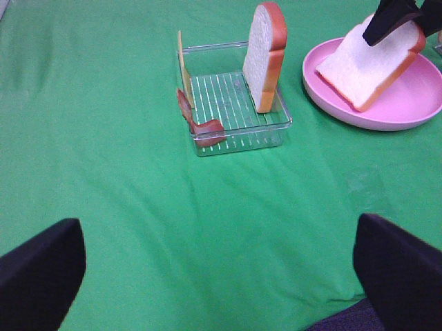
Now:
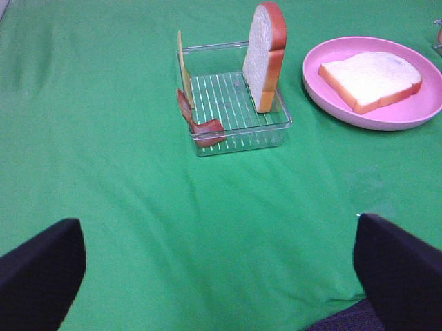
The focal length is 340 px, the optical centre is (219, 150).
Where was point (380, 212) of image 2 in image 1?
[380, 212]
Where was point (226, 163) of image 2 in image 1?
[226, 163]
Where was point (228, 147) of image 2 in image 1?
[228, 147]
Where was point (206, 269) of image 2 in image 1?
[206, 270]
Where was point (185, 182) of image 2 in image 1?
[185, 182]
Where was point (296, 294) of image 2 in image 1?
[296, 294]
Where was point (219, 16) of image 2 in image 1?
[219, 16]
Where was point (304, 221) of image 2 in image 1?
[304, 221]
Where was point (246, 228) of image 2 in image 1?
[246, 228]
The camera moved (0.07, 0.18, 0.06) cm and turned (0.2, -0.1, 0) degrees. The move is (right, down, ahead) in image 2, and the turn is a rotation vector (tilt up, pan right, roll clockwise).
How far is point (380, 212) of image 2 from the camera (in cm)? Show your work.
In image 1: (380, 212)
Lens distortion: small
With the camera's turn undone = (380, 212) rotated by (-0.2, 0.1, 0) degrees = (381, 213)
Shift in x = 381 − 380 = 1 px, too small to triangulate
Depth by eye ≈ 41.0 cm
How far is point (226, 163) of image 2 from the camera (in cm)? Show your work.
In image 1: (226, 163)
Lens distortion: small
With the camera's turn undone = (226, 163) rotated by (-0.2, 0.1, 0) degrees = (227, 164)
Shift in x = 227 − 226 = 1 px, too small to triangulate
Depth by eye ≈ 45.7 cm
